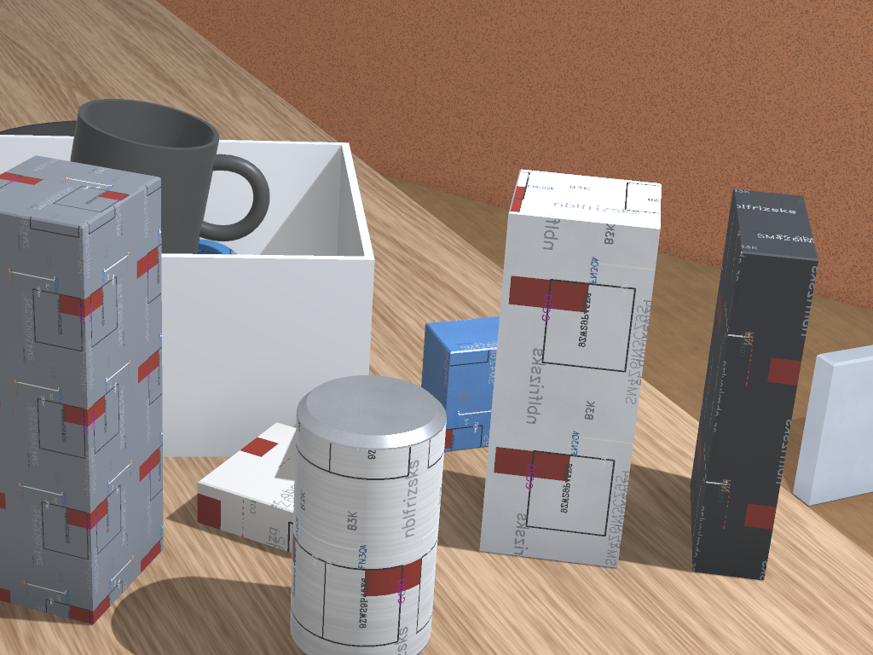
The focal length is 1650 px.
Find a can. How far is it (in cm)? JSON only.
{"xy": [366, 517], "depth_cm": 71.0}
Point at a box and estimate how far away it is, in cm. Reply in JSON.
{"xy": [79, 385], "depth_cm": 71.8}
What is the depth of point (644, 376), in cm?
301.8
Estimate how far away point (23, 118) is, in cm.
145.2
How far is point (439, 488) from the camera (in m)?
0.732
